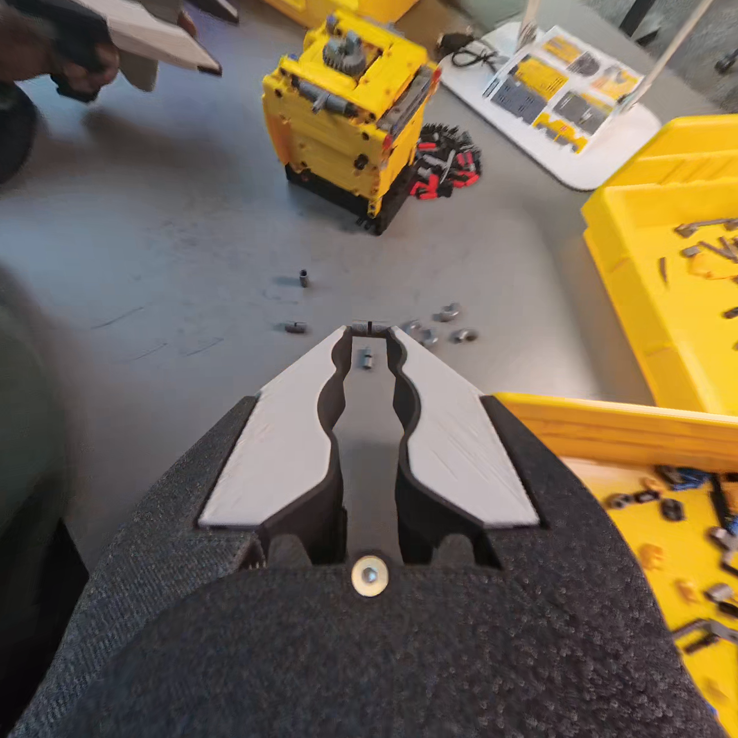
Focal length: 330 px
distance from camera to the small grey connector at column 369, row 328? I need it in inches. 6.1 in
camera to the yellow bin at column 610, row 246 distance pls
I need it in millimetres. 265 mm
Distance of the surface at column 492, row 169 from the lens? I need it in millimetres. 329 mm
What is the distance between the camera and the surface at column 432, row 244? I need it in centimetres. 29.8 cm
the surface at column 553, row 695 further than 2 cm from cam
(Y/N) Y
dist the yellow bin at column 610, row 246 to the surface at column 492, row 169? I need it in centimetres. 14.1 cm
